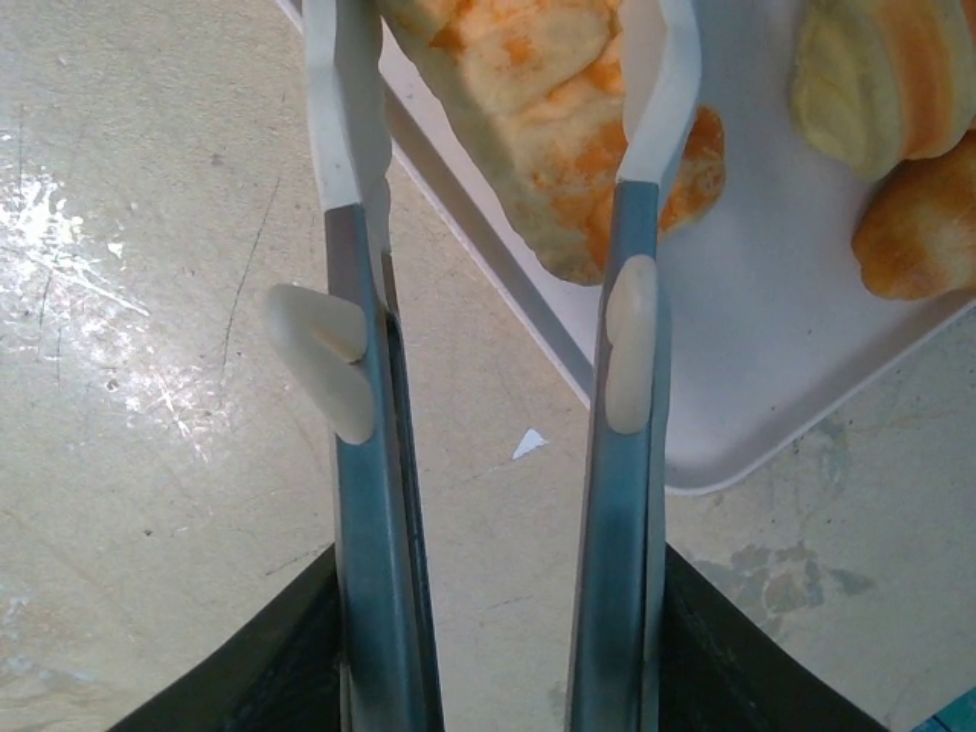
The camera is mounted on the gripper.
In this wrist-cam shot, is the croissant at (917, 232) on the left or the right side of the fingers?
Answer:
Right.
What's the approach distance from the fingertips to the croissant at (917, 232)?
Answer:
12.1 centimeters.
